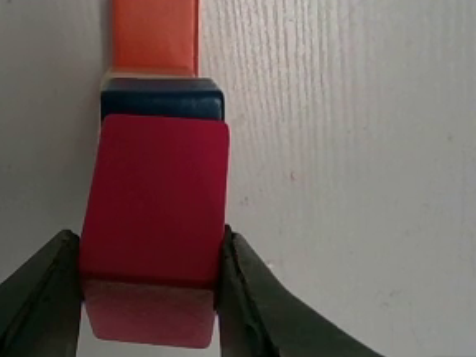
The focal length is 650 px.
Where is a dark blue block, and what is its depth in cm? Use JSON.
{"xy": [190, 98], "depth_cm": 17.4}
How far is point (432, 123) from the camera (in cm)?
26.8
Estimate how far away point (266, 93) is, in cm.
26.1
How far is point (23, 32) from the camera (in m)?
0.250
